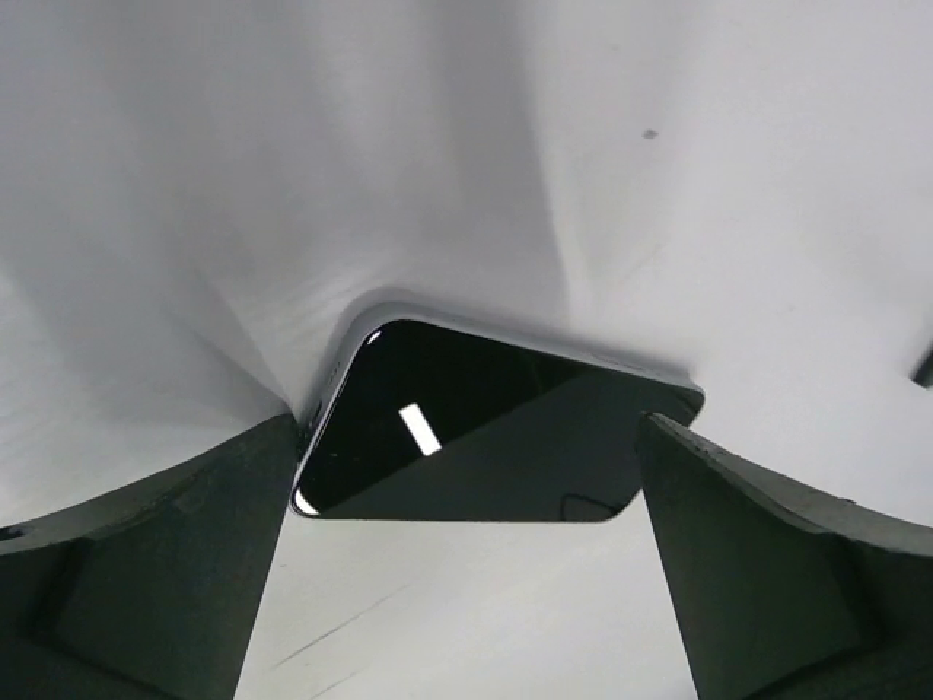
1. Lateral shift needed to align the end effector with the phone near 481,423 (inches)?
right by 0.2
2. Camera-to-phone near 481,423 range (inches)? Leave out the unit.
6.9
